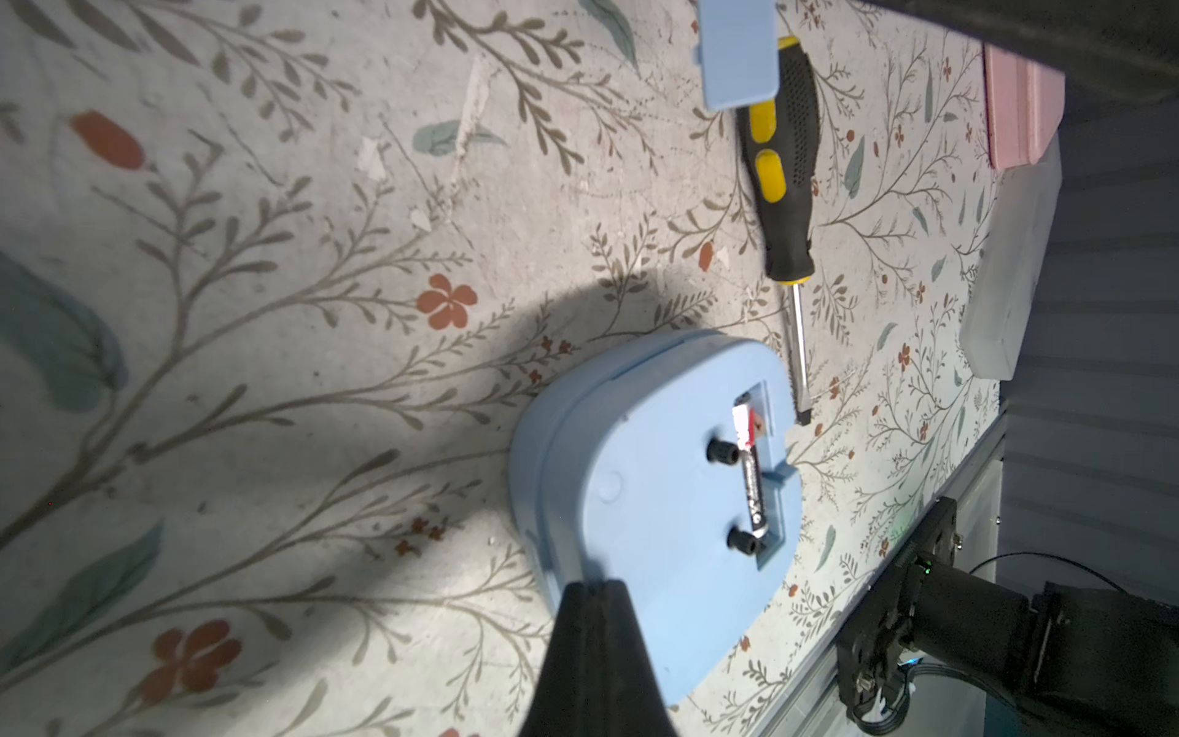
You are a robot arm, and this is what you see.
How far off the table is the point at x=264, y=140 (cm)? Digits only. 0.0
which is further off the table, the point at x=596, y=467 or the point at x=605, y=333 point at x=596, y=467
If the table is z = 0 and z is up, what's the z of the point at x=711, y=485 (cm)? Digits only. 3.8
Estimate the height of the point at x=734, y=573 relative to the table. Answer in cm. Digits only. 3.8
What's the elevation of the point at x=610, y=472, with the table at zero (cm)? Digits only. 3.9
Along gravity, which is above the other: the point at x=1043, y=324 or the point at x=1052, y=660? point at x=1052, y=660
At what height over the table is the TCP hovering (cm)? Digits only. 3.5
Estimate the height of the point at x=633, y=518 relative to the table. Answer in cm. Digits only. 3.9
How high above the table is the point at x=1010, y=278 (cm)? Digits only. 2.2
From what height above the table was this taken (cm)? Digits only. 10.7
